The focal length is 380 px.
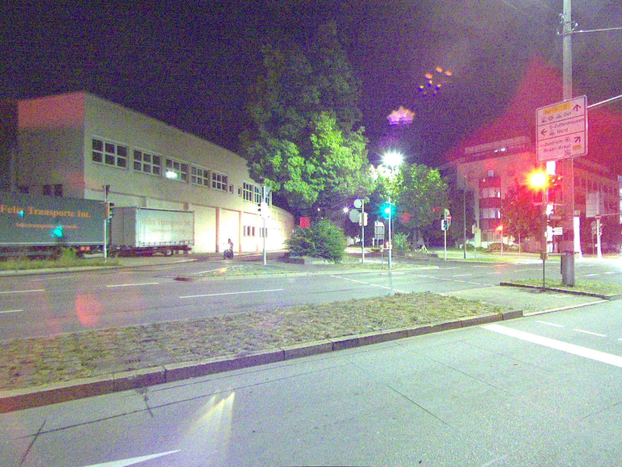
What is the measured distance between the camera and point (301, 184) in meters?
22.1

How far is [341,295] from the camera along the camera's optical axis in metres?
9.76

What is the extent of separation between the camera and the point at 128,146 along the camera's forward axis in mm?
32119

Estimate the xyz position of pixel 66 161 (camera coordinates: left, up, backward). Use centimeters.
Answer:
(1779, 504, -2891)

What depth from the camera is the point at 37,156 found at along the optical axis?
1177 inches

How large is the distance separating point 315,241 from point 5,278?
1566 cm

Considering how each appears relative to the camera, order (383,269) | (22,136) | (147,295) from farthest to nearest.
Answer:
(22,136)
(383,269)
(147,295)

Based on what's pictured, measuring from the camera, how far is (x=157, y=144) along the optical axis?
115ft

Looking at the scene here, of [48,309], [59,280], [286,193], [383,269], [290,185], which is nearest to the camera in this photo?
[48,309]

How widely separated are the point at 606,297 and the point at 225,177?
135 feet

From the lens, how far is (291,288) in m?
11.0

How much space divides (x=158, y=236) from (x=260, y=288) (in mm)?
22411

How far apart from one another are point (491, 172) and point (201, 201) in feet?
169

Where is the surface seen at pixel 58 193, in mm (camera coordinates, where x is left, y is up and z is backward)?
(18586, 2805, -29184)

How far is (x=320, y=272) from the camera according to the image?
1621 cm

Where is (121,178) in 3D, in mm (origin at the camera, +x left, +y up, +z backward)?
(15103, 4199, -31449)

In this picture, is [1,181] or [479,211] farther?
[479,211]

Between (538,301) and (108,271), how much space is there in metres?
15.2

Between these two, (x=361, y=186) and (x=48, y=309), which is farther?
(x=361, y=186)

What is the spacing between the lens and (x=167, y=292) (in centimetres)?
991

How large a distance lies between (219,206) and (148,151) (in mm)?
11614

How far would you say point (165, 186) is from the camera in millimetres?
35866

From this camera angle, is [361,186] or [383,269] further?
[361,186]
